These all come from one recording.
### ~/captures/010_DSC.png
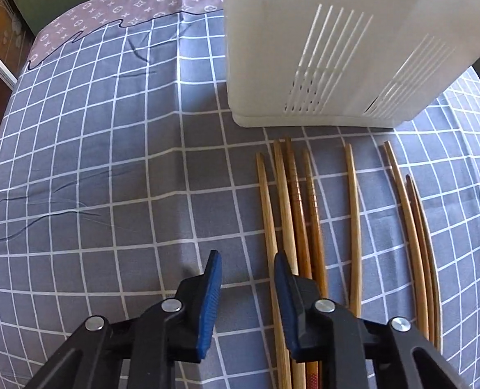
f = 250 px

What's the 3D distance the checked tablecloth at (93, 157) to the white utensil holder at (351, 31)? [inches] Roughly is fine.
7 inches

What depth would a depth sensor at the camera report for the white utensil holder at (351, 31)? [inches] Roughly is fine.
3 inches

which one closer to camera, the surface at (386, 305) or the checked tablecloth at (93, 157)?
the surface at (386, 305)

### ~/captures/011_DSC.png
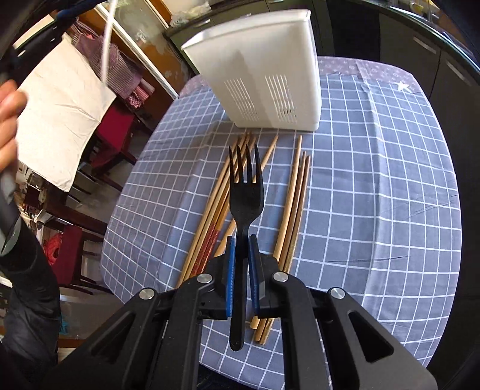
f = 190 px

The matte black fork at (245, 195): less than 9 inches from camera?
yes

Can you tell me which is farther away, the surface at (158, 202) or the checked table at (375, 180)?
the surface at (158, 202)

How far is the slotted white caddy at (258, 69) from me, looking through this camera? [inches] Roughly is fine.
6 inches

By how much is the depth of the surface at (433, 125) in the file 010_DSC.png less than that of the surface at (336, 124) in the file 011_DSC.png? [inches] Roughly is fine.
2 inches

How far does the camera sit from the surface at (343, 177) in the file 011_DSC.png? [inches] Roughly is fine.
8 inches

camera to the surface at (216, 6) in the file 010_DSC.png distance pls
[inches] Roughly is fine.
8 inches

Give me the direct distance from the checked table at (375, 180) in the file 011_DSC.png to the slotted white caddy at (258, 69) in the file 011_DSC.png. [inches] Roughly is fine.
7 inches

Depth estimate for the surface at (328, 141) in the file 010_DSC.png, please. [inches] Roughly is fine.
6 inches

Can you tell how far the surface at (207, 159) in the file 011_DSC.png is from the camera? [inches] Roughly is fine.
11 inches

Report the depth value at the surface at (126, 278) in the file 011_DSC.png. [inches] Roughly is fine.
10 inches

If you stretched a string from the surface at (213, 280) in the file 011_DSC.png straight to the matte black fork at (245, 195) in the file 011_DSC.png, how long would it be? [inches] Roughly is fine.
3 inches

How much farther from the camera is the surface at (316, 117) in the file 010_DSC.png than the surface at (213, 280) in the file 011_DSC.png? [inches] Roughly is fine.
3 inches

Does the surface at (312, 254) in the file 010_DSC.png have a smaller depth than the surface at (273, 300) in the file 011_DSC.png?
no

